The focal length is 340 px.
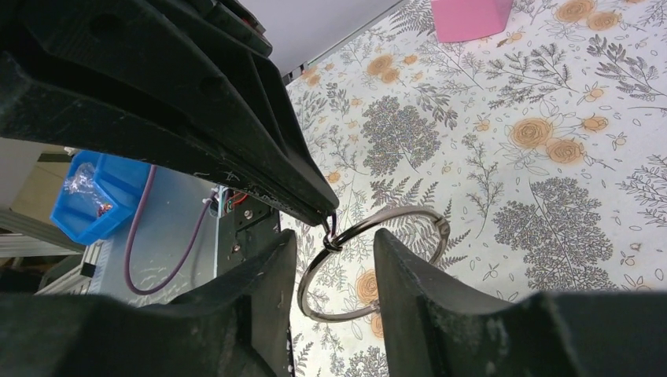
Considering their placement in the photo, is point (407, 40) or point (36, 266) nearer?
point (407, 40)

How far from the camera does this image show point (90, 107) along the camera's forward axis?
0.308 ft

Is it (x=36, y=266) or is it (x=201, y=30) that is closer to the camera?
(x=201, y=30)

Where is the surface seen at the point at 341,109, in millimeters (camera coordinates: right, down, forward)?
(8, -135, 553)

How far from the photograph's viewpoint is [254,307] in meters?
0.073

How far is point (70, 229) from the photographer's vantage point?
2.421 ft

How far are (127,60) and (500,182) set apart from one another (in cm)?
34.8

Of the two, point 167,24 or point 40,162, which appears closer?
point 167,24

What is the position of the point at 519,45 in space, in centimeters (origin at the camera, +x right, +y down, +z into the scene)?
(23.0, -18.4, 42.4)

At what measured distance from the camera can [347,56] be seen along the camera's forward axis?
0.622m

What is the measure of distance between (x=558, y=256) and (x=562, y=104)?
168 millimetres

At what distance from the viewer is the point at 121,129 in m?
0.105

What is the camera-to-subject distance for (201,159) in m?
0.124

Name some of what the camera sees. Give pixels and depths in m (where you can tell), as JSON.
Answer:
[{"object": "blue bin", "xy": [84, 199], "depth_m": 0.759}, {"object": "large silver keyring", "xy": [370, 263]}]

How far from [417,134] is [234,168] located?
350 millimetres

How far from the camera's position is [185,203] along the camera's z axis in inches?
26.47

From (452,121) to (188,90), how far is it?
0.375m

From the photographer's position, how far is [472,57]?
0.457m
